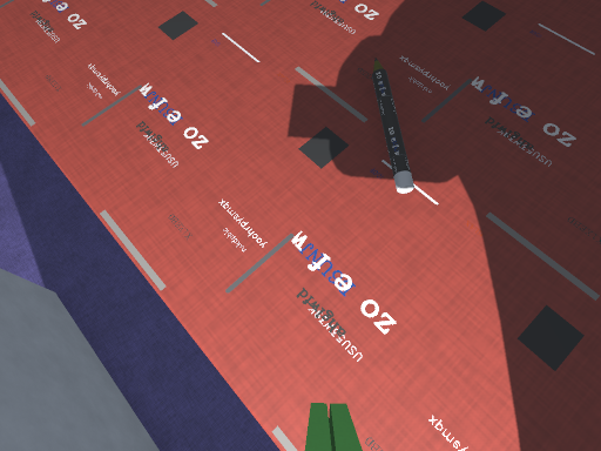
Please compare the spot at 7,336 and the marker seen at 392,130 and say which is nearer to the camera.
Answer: the marker seen at 392,130
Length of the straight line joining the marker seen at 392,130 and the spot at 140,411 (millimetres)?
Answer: 877 millimetres
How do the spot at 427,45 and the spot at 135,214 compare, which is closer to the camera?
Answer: the spot at 135,214
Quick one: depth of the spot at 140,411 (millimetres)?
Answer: 911 millimetres
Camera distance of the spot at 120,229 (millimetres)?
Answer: 318 millimetres
